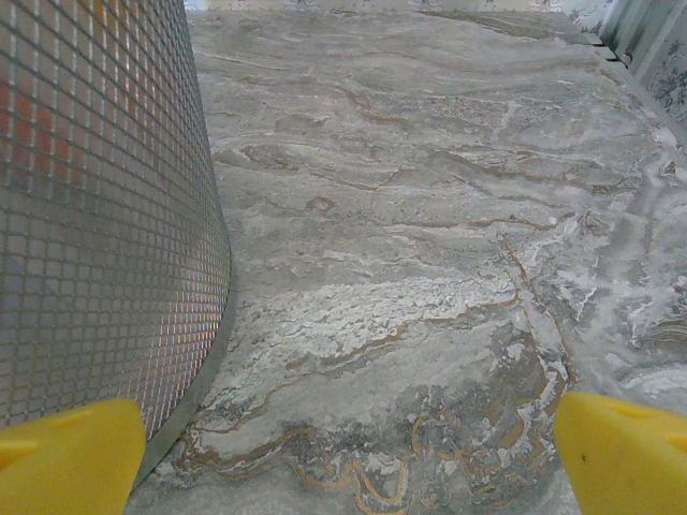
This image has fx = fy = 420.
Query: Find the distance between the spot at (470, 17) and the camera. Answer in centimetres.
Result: 39 centimetres.
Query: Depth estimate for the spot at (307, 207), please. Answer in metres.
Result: 0.22 metres.
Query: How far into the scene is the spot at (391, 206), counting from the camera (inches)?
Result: 9 inches.
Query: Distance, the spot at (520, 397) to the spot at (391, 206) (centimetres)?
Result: 11 centimetres.
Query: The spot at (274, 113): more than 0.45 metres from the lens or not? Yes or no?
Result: No.
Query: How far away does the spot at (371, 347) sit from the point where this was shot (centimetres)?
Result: 17 centimetres.
